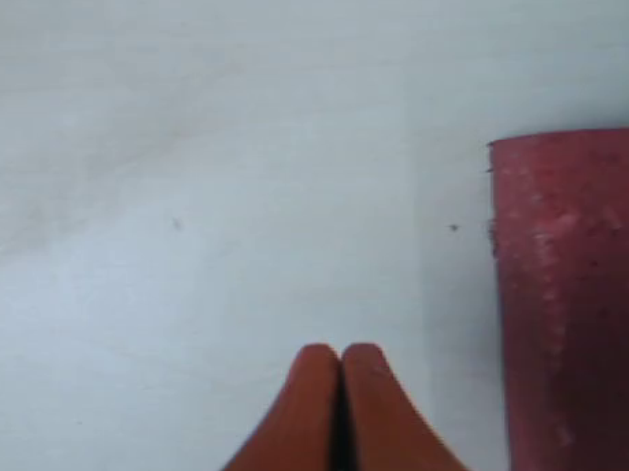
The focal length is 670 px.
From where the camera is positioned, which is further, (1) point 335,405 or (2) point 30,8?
(2) point 30,8

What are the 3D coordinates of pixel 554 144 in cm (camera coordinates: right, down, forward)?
(5.3, -2.0, 14.8)

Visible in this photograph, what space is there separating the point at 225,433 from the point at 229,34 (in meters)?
0.12

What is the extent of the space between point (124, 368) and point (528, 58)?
0.500ft

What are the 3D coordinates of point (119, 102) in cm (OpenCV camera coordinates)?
(-5.8, -4.0, 20.2)

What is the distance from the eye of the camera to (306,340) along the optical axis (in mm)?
204

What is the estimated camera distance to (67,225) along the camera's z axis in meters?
0.20

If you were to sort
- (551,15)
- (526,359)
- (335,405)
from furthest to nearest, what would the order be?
(551,15) > (526,359) > (335,405)

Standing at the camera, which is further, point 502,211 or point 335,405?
point 502,211

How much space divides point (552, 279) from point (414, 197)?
0.196 feet

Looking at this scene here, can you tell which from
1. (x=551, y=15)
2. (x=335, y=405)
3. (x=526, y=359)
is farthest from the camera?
(x=551, y=15)

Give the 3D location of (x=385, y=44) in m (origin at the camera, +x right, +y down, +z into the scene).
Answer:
(0.021, -0.057, 0.199)

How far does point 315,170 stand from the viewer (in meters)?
0.20

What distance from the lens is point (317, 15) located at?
0.20 meters

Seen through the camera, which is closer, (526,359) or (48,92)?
(526,359)

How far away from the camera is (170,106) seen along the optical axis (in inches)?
7.93

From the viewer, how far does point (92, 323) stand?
20.6 cm

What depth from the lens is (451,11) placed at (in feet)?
0.65

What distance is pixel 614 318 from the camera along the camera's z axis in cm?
14.9

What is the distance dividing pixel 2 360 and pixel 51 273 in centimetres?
3.0

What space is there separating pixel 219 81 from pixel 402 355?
0.10 metres

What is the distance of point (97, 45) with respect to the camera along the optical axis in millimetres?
201

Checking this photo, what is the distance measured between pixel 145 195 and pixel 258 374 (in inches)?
2.50
